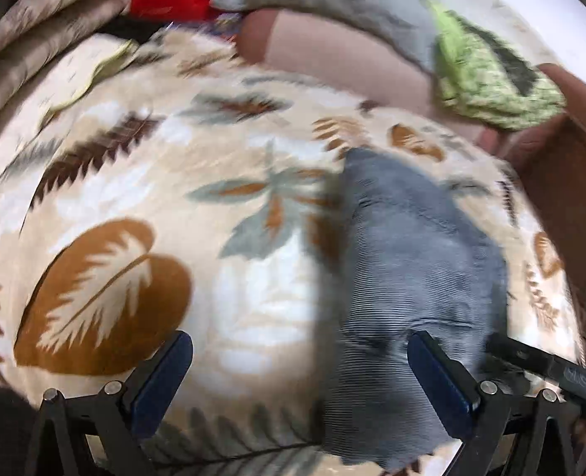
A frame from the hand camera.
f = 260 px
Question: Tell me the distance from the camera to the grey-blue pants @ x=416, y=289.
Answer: 14.3 cm

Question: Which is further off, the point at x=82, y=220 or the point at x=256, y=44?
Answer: The point at x=256, y=44

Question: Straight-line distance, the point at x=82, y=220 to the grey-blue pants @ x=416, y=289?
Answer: 25.9 cm

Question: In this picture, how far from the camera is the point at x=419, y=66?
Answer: 49.0 cm

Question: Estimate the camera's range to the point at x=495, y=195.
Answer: 41.7 cm

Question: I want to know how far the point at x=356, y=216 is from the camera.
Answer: 17.4 cm

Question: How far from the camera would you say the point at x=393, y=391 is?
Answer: 10.7 cm

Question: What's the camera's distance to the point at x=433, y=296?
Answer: 14.4 cm

